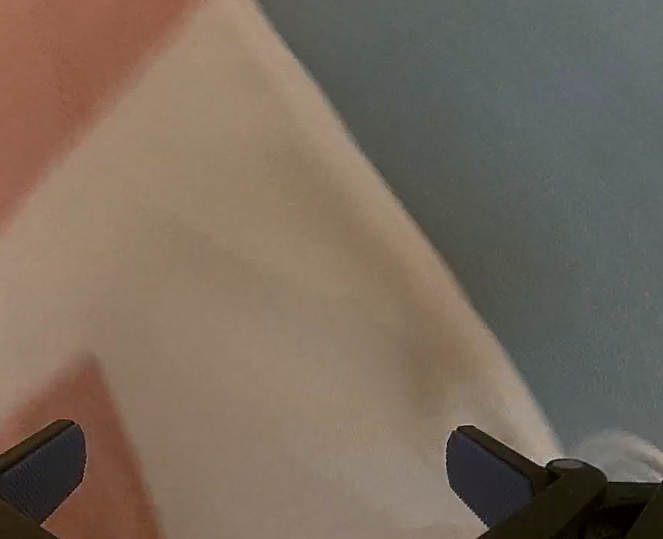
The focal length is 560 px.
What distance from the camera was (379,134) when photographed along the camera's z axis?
0.201 metres

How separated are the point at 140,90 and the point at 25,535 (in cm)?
23.5

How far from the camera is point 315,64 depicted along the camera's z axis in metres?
0.216

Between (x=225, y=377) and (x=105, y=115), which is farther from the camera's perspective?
(x=105, y=115)

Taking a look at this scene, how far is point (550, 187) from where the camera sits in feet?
0.572

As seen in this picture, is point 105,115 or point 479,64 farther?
point 105,115

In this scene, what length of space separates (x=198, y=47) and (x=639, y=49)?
185 mm

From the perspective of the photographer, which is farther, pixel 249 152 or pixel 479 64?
pixel 249 152

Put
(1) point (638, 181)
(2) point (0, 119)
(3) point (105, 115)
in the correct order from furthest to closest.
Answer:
(2) point (0, 119) > (3) point (105, 115) > (1) point (638, 181)

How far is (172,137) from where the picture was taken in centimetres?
24.0

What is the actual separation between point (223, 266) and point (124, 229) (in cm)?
6.1

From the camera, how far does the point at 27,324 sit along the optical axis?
267mm

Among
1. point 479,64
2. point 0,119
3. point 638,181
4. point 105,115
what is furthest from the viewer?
point 0,119

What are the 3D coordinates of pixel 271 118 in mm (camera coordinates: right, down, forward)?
(-23, -60, 219)

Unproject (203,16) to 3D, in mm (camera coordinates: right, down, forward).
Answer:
(-57, -120, 244)

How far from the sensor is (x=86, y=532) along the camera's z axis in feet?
0.753

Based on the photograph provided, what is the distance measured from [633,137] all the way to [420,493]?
0.135 m

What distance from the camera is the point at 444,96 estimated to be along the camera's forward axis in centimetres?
19.4

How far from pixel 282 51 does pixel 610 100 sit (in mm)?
129

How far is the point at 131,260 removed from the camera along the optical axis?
0.239m

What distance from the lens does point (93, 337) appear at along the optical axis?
24.3 centimetres

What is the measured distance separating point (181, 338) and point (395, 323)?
0.291ft

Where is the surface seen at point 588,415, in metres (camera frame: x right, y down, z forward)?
(0.080, 0.043, 0.158)
